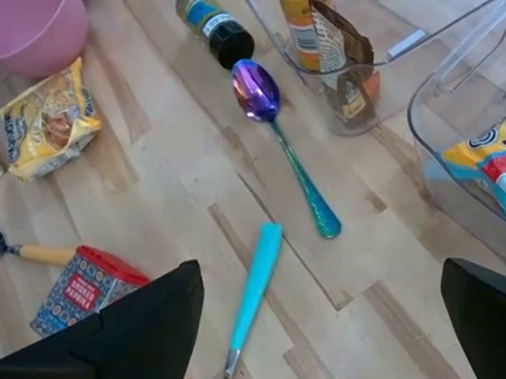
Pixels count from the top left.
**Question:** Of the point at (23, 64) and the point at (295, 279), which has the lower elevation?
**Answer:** the point at (295, 279)

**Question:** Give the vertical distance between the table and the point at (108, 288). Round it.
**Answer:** 2 in

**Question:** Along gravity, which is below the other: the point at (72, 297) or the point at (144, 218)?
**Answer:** the point at (144, 218)

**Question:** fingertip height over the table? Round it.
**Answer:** 8 in

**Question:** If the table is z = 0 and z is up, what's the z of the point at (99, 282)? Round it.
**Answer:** 2 in

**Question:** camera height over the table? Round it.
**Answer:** 13 in

